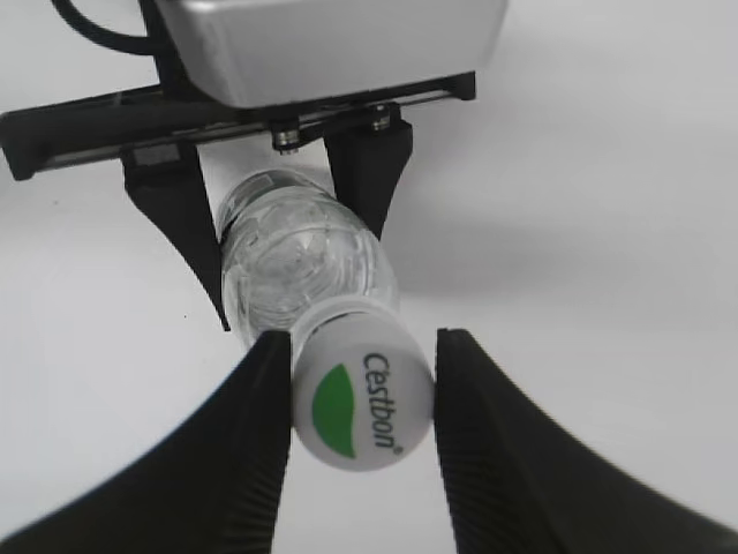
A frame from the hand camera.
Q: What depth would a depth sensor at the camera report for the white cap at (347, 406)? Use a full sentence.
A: The white cap at (347, 406) appears at a camera distance of 11.7 cm.
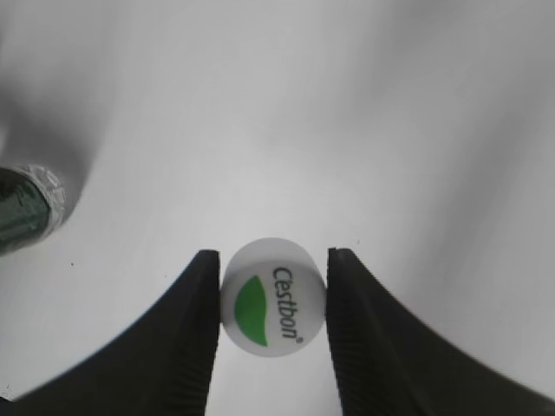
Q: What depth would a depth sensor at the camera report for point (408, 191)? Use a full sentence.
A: Point (408, 191) appears at a camera distance of 26.8 cm.
